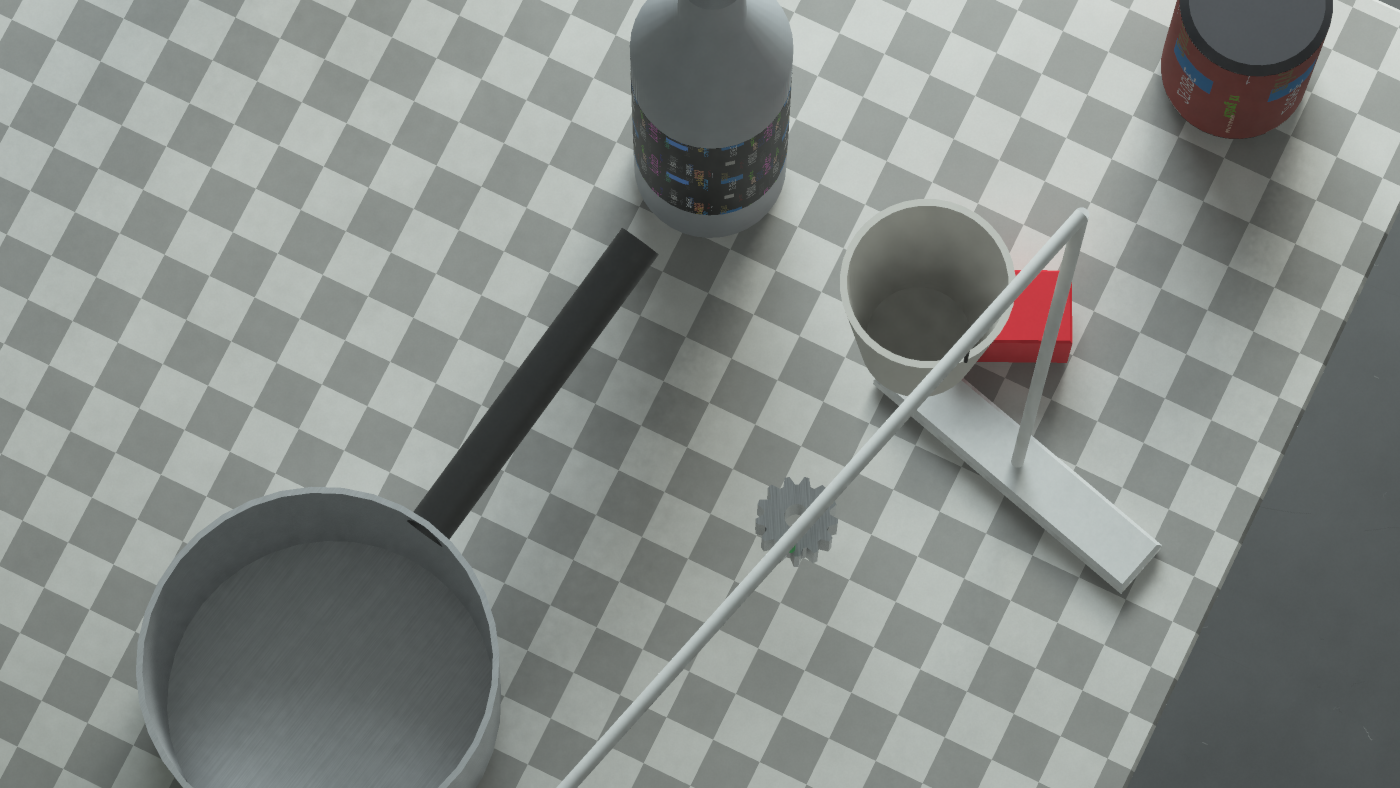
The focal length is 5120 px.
Prompt: Given the gear at 787,506 and the can at 1242,61, return the one closer to the camera.
Response: The gear

Prompt: The cup at 922,289 is how far from the camera? [feet]
Response: About 7.3 ft

Prompt: Is the pot at 352,611 more distant from the camera than 15 ft? Reply YES or NO.
Response: NO

